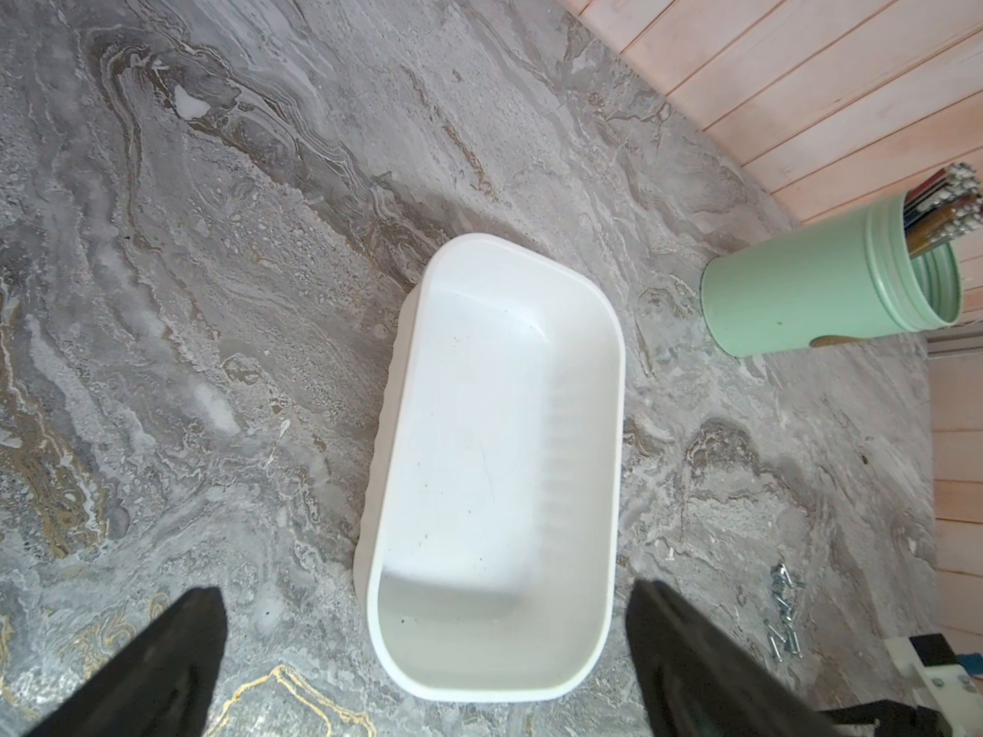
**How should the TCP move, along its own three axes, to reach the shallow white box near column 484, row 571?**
4.0 centimetres right, 18.3 centimetres down and 14.9 centimetres forward

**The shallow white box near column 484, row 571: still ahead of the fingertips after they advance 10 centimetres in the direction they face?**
yep

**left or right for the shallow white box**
right

